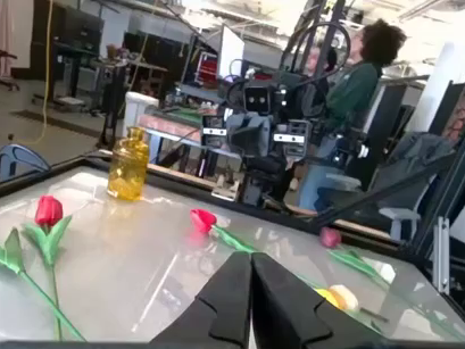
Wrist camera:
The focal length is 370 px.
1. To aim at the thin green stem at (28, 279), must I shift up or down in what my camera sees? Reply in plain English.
To aim directly at the thin green stem at (28, 279), the end effector must shift, in its own camera frame, down.
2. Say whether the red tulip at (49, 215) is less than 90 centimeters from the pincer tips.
yes
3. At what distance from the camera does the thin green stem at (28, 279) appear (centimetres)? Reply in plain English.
Relative to the camera, the thin green stem at (28, 279) sits at a depth of 36.5 centimeters.
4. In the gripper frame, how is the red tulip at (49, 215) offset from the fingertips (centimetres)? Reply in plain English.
In the end effector's frame, the offset from the fingertips to the red tulip at (49, 215) is 23.2 centimeters to the left, 11.6 centimeters down and 34.6 centimeters forward.
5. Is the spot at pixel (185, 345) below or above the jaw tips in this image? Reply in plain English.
The spot at pixel (185, 345) appears below the jaw tips in the image.
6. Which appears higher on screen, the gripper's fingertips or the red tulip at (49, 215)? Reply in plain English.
The red tulip at (49, 215) is higher in the picture.
